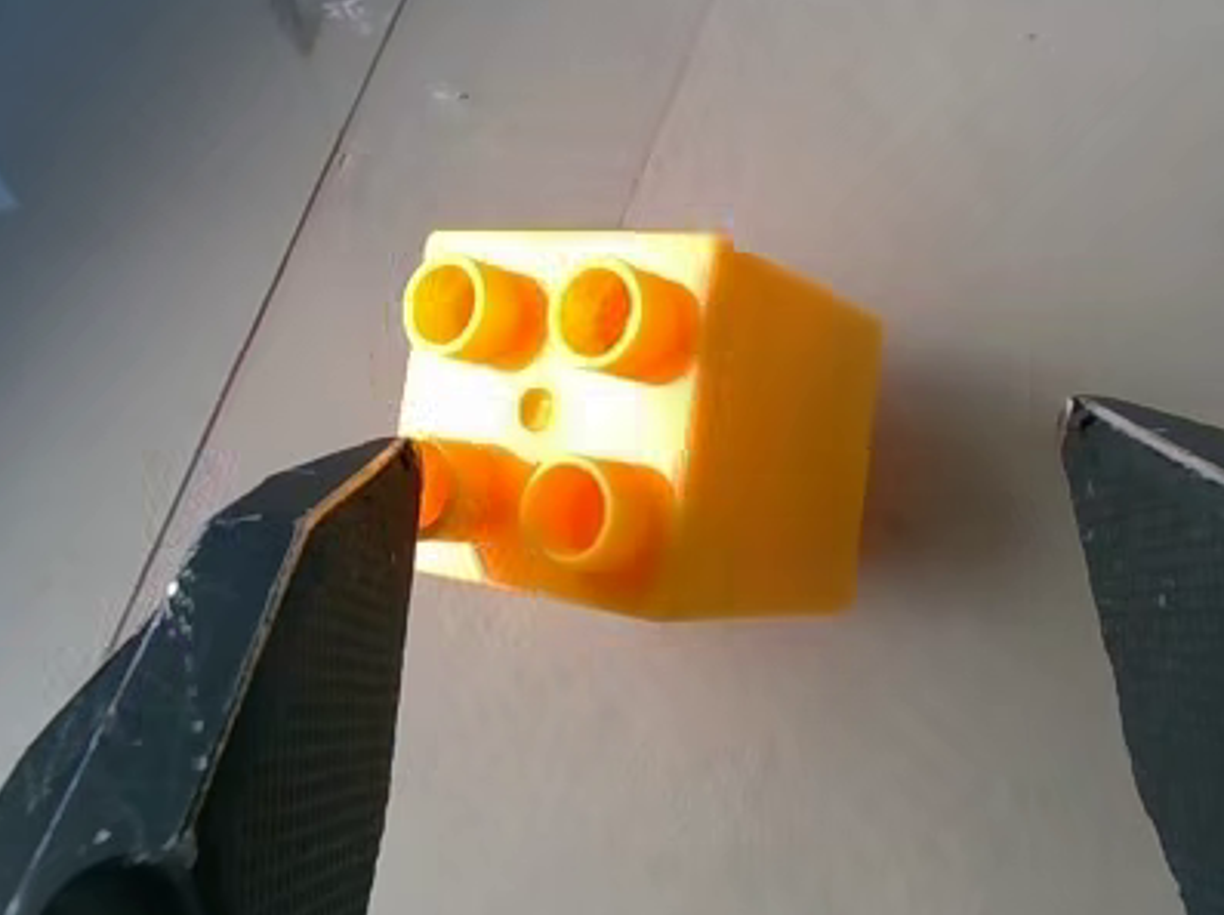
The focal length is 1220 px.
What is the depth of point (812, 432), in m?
0.11
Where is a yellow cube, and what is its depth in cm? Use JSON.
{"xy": [639, 408], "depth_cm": 10.1}
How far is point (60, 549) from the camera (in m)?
0.14
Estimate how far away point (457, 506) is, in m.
0.11
